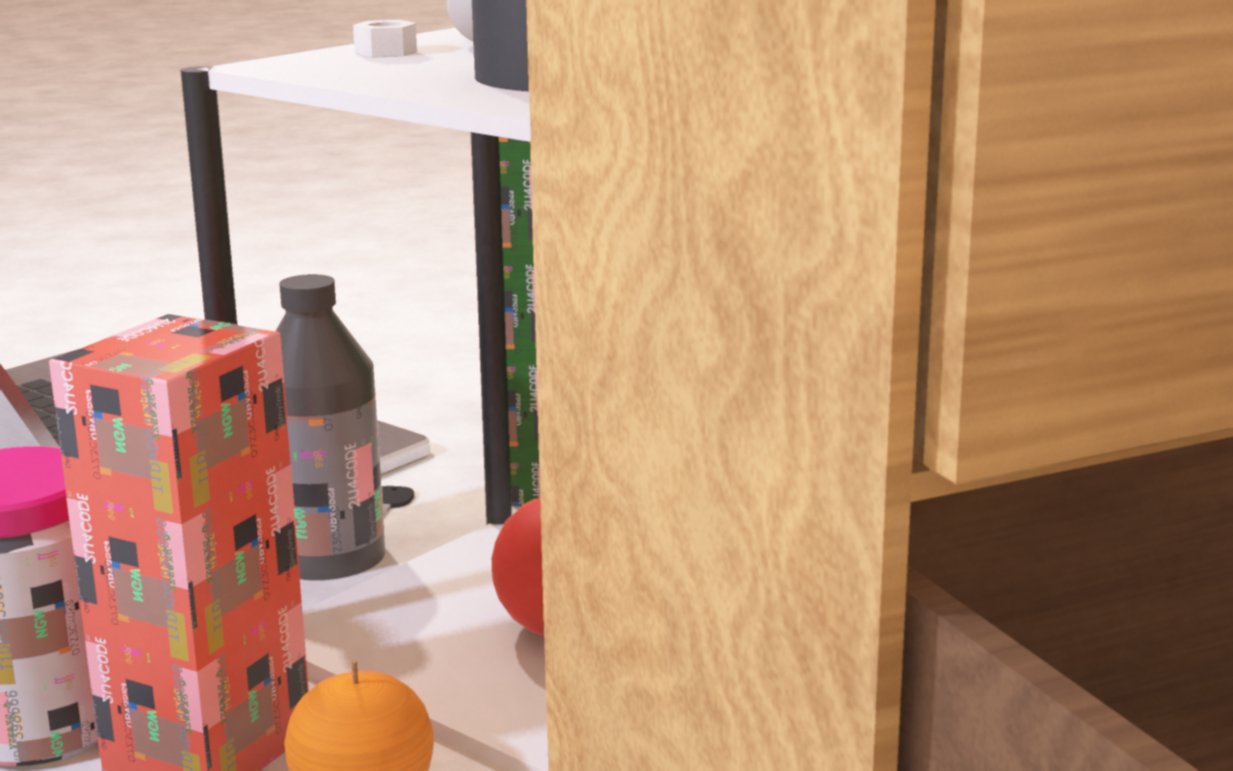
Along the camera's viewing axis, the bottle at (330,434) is 924 mm out.
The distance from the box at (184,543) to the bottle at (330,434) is 230 mm.
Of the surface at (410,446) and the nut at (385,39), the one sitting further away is the surface at (410,446).
